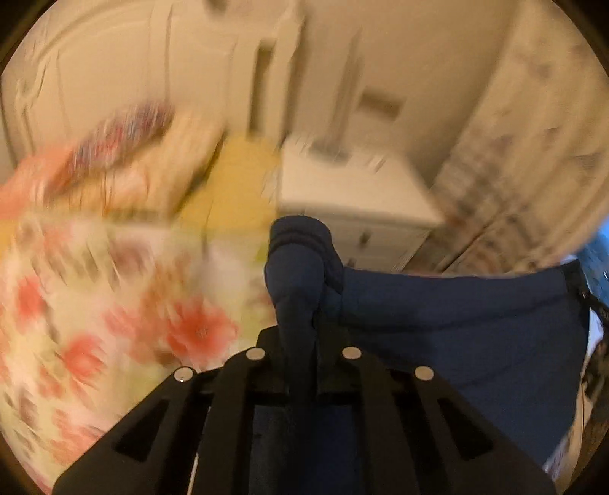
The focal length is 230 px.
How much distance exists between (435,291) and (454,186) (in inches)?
25.75

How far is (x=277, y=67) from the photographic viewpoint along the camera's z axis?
564 mm

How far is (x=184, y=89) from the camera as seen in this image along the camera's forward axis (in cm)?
58.5

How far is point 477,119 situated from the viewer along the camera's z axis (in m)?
0.52

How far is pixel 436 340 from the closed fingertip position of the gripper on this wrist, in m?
0.14

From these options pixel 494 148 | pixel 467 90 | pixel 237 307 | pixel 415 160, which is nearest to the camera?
pixel 237 307

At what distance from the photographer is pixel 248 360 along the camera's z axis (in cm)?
7.4

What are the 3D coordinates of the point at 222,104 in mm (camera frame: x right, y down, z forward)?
(-279, -502, 656)

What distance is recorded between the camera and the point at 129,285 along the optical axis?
177 millimetres

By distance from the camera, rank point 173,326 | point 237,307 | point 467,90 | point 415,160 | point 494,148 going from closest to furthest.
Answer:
point 173,326
point 237,307
point 494,148
point 467,90
point 415,160

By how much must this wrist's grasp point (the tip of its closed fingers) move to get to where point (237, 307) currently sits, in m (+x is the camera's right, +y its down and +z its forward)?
(-0.072, 0.025, 0.111)

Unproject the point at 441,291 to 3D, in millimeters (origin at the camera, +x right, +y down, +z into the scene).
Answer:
(130, 38, 196)

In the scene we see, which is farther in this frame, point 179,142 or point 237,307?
point 179,142

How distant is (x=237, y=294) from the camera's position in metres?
0.25

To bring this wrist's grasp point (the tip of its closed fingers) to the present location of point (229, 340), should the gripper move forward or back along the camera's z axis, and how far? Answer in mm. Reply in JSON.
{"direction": "forward", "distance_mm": 88}

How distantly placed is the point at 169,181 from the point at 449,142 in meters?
1.06

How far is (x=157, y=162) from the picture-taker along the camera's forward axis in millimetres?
464

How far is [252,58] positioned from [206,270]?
68.8cm

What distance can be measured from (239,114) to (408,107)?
626mm

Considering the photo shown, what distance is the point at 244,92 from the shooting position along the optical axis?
0.63 m

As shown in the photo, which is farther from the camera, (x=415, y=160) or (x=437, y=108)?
(x=415, y=160)

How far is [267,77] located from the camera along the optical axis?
60.2 cm

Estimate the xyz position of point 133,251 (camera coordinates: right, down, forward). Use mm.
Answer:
(-172, 0, 191)

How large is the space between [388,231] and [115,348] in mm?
684

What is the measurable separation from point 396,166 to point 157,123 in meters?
0.82

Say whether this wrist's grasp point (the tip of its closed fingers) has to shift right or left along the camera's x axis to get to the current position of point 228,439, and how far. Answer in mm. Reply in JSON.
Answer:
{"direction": "left", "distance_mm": 18}

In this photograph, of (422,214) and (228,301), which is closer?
(228,301)
